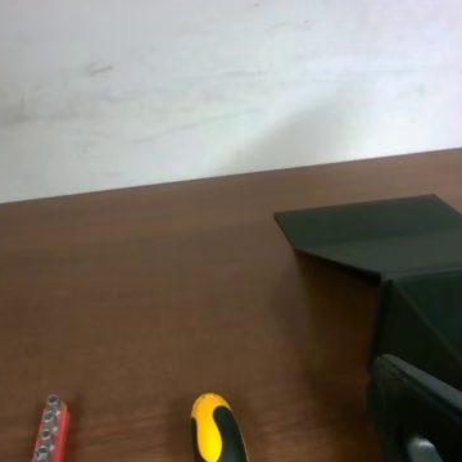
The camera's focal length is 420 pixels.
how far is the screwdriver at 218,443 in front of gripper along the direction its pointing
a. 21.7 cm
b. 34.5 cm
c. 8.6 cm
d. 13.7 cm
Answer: c. 8.6 cm
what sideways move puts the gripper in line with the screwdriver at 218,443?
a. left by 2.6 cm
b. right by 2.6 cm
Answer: b. right by 2.6 cm
